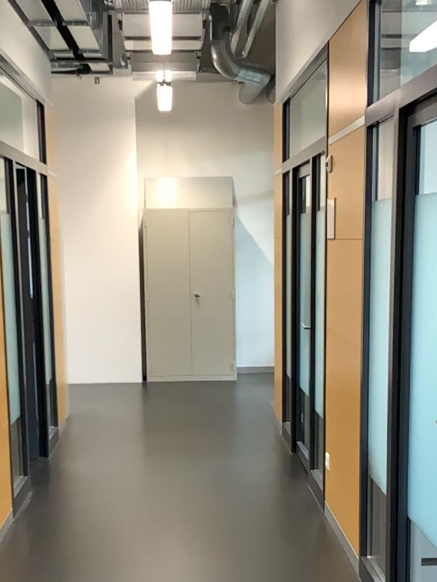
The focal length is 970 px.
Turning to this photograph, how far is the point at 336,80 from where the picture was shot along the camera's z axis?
4.90m

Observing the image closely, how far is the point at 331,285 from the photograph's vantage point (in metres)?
4.98

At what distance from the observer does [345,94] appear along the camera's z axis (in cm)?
468

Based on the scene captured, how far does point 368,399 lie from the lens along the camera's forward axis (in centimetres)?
438

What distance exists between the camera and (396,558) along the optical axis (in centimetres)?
410

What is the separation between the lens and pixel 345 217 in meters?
4.68

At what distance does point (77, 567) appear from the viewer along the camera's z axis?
4.66 m

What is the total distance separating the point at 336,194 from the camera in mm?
4865

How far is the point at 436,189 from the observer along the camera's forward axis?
15.2ft
